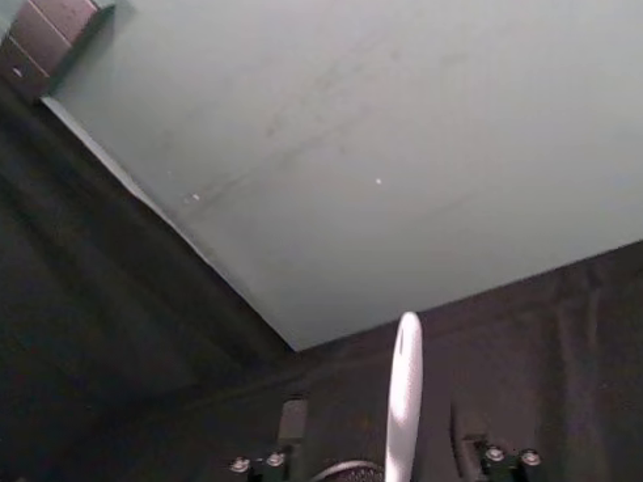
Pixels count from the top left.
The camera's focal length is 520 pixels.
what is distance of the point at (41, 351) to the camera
35.6 in
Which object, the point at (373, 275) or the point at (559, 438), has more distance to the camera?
the point at (373, 275)
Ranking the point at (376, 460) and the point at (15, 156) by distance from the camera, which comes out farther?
the point at (15, 156)
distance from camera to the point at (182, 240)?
39.1 in
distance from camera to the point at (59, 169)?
36.0 in
